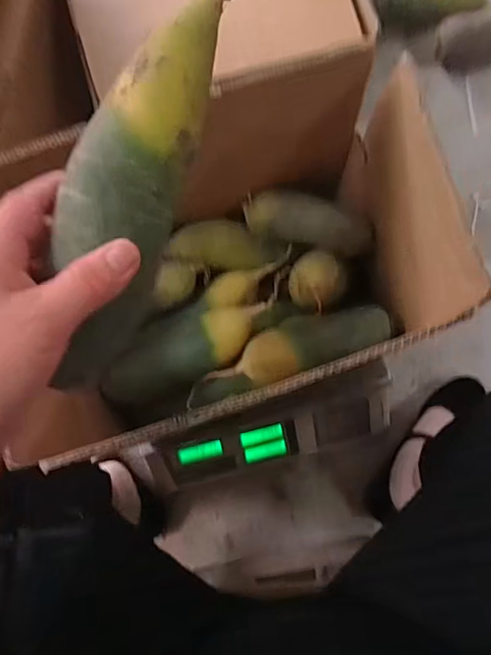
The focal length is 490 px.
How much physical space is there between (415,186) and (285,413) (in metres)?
0.340

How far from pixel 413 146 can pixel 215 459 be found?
18.38 inches

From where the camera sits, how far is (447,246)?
1.219 feet

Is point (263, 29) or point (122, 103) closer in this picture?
point (122, 103)

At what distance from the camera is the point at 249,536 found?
2.279ft

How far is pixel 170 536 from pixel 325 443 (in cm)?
26.5

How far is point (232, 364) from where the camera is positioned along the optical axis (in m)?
0.493

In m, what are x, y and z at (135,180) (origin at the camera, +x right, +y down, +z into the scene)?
(-0.052, -0.070, 0.243)

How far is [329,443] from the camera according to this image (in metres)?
0.680

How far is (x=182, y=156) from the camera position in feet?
0.843

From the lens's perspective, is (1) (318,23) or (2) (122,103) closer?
(2) (122,103)

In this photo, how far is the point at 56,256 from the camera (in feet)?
0.823

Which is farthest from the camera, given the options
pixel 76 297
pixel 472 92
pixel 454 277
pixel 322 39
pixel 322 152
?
pixel 472 92

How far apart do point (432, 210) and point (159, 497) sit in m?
0.520

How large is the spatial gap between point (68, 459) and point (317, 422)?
0.401 m

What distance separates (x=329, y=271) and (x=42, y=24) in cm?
47.5

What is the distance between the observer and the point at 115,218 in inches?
9.60

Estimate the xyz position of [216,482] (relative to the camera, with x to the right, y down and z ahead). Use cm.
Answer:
(-4.0, 21.9, 68.5)

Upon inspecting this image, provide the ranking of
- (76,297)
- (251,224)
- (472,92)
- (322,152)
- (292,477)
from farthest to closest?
(472,92) → (292,477) → (251,224) → (322,152) → (76,297)

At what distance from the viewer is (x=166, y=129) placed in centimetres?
24.5

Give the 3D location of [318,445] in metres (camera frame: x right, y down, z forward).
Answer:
(0.103, 0.168, 0.682)

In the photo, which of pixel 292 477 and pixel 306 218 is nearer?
pixel 306 218

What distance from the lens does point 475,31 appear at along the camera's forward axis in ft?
2.464
